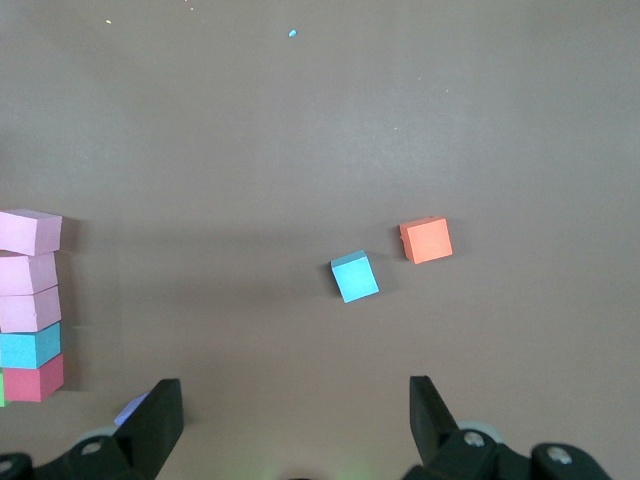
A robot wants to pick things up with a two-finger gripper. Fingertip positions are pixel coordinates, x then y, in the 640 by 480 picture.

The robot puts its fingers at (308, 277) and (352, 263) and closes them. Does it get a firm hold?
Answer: No

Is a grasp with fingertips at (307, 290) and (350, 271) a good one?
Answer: No

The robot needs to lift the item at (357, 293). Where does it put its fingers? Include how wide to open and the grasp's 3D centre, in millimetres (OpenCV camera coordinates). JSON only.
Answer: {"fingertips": [[332, 282], [376, 266]], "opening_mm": 77, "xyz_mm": [52, 55, 642]}

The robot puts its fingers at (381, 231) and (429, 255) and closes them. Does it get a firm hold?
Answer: No

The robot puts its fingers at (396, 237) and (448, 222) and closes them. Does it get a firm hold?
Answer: Yes

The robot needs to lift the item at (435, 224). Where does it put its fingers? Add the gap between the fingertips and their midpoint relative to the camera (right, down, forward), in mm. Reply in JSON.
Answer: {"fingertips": [[420, 212], [428, 263]], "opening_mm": 87, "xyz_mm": [167, -5, 633]}

